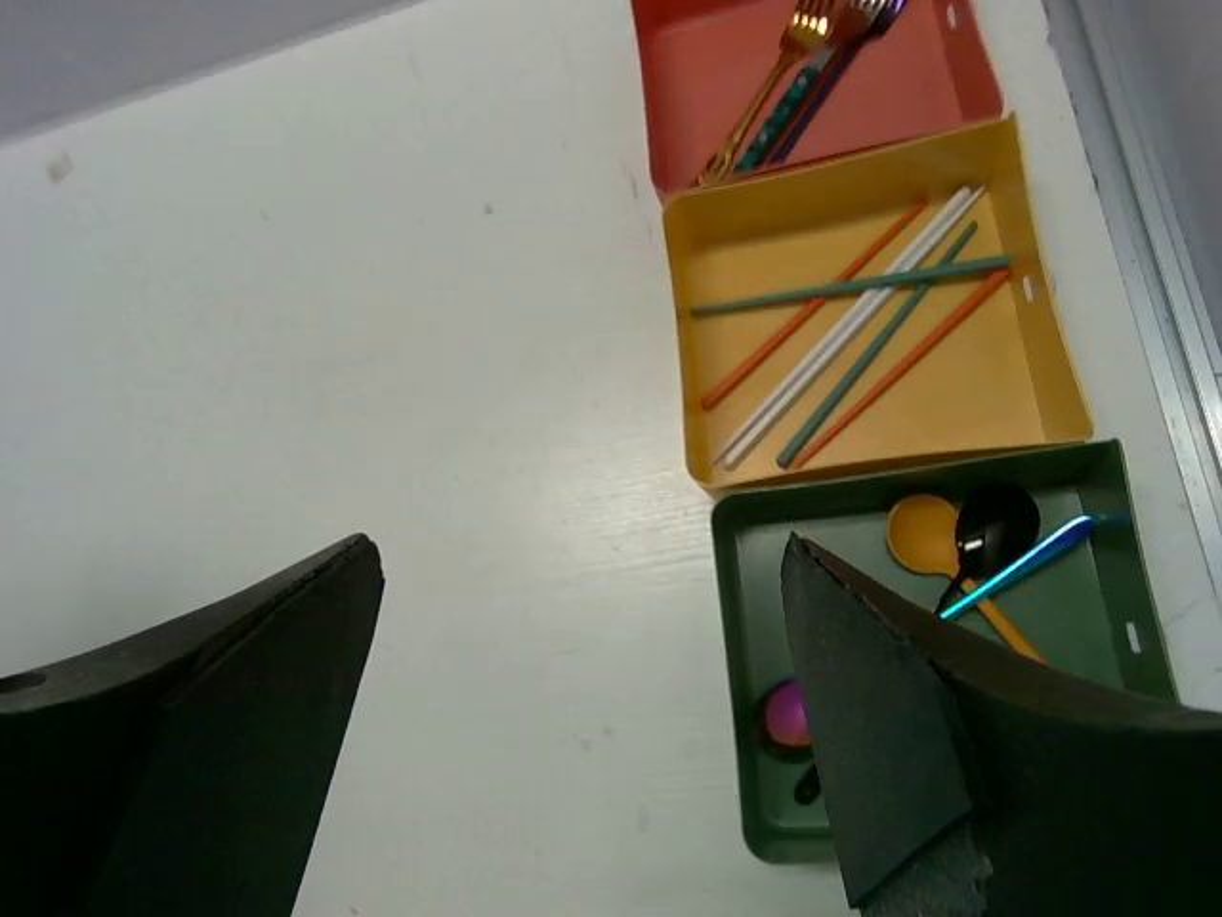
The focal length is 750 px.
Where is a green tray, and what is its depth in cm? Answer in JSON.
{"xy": [1083, 610], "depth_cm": 39.1}
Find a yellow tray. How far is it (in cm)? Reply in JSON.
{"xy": [995, 386], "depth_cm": 42.9}
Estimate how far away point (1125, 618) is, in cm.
36.1
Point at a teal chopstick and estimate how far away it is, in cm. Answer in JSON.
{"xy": [860, 367], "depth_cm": 44.9}
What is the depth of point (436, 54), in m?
0.607
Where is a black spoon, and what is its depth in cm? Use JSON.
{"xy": [999, 516], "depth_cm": 40.5}
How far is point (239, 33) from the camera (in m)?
0.643
